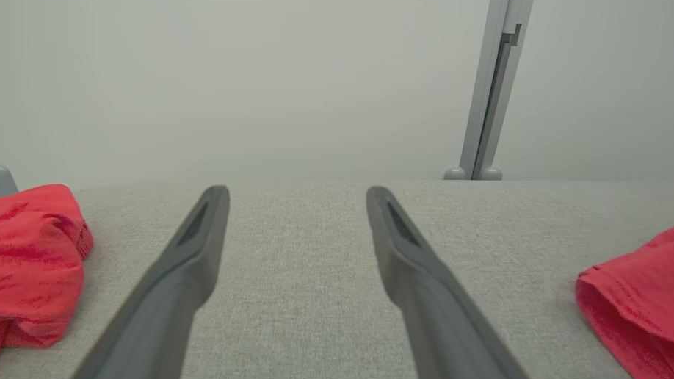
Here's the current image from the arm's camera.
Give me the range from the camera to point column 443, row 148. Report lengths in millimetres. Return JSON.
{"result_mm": 702}
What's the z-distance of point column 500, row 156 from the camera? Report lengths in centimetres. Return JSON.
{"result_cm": 71.5}
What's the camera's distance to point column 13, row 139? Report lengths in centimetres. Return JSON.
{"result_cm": 68.5}
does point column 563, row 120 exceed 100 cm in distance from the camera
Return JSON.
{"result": false}
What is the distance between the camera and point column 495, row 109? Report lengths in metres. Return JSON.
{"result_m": 0.670}
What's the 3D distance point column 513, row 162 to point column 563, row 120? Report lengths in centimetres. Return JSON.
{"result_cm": 11.1}
